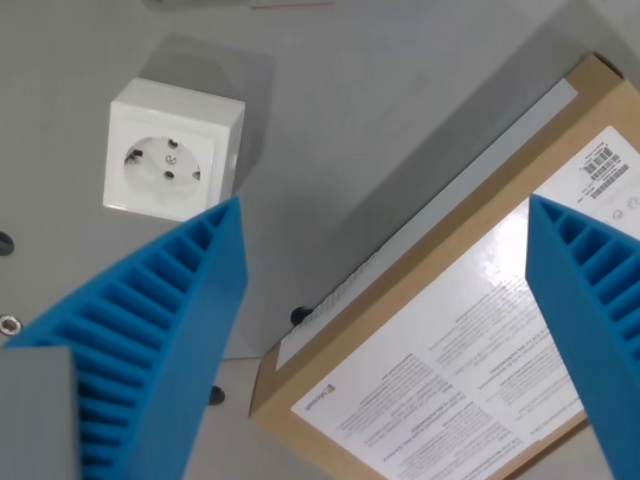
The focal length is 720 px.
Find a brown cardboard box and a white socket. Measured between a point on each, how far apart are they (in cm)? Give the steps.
Brown cardboard box: pixel (607, 101), depth ≈ 35.5 cm
White socket: pixel (172, 136), depth ≈ 37.0 cm
Difference in the image plane ≈ 21.9 cm
Depth difference = 37.0 - 35.5 = 1.5 cm
Straight-line distance = √(difference in the image plane² + depth difference²) = √(21.9² + 1.5²) = 22.0 cm
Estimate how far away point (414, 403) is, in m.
0.433
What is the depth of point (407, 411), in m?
0.436
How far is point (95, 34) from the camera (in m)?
0.397
